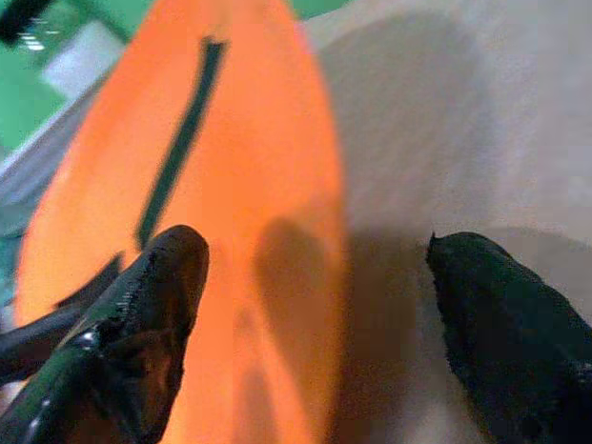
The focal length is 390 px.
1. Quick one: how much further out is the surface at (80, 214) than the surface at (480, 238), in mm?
142 millimetres farther.
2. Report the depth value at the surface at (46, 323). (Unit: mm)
Depth: 175 millimetres.
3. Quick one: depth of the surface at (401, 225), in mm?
I'd say 113 millimetres.
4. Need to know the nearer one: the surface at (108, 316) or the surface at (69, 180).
The nearer one is the surface at (108, 316).
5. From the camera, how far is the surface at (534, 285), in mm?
It's about 72 millimetres away.
